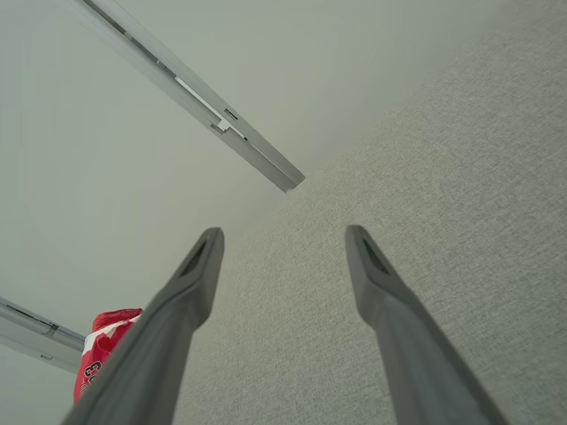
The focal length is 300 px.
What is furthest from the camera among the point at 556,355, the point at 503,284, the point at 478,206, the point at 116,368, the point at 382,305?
the point at 478,206

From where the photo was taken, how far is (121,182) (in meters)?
0.81

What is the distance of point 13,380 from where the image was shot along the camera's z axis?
2.984 ft

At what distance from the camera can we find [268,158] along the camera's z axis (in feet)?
2.57

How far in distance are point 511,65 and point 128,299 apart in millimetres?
1160

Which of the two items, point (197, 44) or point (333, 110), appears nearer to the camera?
point (197, 44)

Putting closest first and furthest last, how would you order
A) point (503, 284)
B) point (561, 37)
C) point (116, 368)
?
point (116, 368) → point (503, 284) → point (561, 37)

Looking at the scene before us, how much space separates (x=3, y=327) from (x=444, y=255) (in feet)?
4.50

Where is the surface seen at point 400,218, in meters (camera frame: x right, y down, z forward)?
(0.099, 0.005, 0.259)

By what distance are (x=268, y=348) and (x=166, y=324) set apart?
0.23 metres

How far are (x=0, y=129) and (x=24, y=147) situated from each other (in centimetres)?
6.5

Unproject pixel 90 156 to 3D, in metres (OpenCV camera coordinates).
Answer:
(-0.501, -0.144, 0.765)

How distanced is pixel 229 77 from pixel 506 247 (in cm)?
63.8

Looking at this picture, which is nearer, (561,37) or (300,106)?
(561,37)

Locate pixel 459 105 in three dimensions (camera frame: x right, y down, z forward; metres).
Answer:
(0.171, -0.104, 0.298)

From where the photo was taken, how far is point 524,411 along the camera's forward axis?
0.14 metres

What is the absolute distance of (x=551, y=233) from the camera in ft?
0.56

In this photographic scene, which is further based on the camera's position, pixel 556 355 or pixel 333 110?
pixel 333 110

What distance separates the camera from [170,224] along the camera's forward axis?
0.88 metres

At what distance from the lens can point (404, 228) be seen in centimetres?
25.0

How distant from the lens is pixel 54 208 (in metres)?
0.84

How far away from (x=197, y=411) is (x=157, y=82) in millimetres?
657

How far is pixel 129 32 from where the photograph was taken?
2.027 ft
